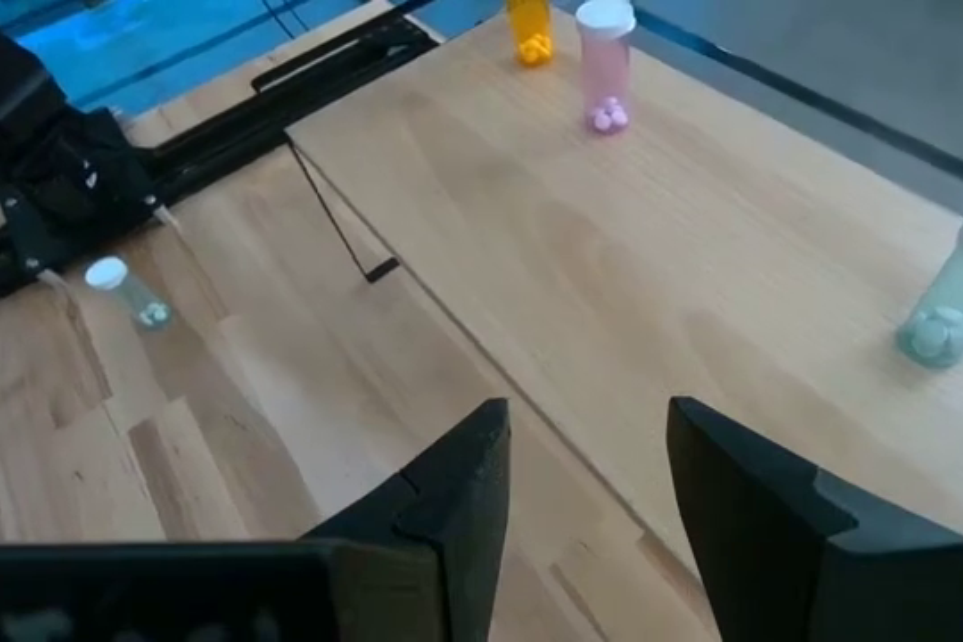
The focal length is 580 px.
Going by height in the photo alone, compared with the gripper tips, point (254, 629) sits lower.
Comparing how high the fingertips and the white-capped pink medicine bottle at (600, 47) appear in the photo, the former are lower.
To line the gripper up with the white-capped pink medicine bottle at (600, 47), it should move 0.6in to the right and 3.3in up.
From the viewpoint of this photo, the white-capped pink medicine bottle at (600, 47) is 10.7in away.
